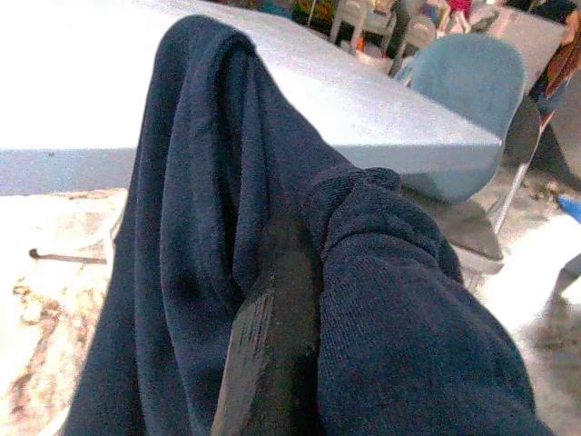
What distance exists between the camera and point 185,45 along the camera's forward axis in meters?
0.11

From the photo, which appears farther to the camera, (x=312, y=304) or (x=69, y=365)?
(x=69, y=365)

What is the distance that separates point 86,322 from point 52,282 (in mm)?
158

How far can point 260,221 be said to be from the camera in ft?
0.31

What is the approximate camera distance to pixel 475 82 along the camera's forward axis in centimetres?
99.1

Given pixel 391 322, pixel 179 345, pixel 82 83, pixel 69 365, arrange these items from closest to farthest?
pixel 391 322 → pixel 179 345 → pixel 82 83 → pixel 69 365

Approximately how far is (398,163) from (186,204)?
1.287ft

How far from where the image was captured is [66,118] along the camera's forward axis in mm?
308

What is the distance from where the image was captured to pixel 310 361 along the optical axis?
5.5 cm

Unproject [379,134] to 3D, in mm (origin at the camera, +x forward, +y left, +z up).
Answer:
(448, -106, 100)

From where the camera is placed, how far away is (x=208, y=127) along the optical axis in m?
0.10

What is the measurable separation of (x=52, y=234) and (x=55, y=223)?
48 millimetres

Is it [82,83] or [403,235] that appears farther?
[82,83]

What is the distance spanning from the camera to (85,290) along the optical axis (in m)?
0.98

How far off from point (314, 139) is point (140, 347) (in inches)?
3.17

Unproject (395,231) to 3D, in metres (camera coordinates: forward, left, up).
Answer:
(0.070, -0.020, -0.003)

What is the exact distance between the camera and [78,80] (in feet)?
1.22

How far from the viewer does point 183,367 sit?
9.5cm

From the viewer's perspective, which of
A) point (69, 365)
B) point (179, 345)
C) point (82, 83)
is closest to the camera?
point (179, 345)

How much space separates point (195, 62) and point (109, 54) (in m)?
0.43

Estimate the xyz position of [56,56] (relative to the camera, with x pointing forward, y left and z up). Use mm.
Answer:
(407, 262, 178)

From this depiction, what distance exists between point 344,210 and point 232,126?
48mm

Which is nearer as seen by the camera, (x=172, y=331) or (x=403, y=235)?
(x=403, y=235)
